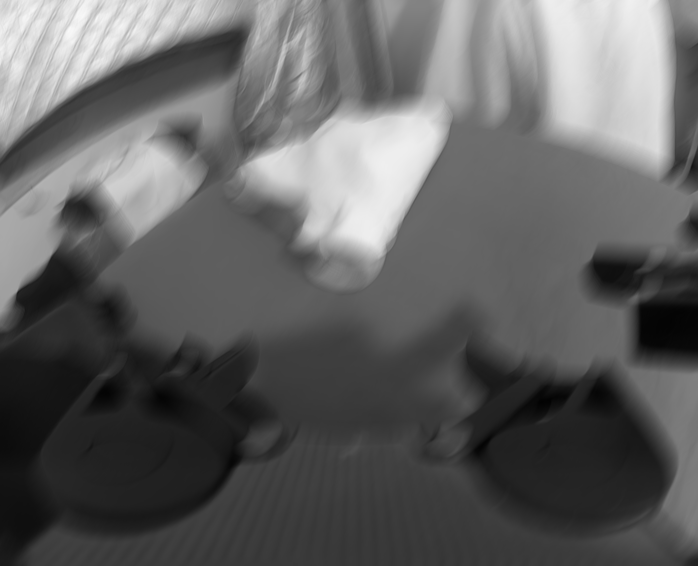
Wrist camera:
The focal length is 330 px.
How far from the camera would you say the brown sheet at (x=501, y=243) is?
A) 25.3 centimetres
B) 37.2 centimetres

B)

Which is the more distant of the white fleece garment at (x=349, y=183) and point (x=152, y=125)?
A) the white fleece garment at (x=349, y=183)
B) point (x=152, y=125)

B)

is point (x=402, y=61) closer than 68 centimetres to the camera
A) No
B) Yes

A)

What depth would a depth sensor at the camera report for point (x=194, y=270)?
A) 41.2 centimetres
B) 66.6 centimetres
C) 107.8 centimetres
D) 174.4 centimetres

A)

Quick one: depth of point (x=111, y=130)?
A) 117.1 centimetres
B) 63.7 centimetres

B)

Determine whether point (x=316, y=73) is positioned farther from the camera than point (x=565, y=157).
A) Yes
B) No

A)

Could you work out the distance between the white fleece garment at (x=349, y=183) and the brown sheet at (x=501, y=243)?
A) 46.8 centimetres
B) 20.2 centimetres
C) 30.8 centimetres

B)

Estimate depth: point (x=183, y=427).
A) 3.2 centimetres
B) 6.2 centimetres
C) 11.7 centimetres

B)

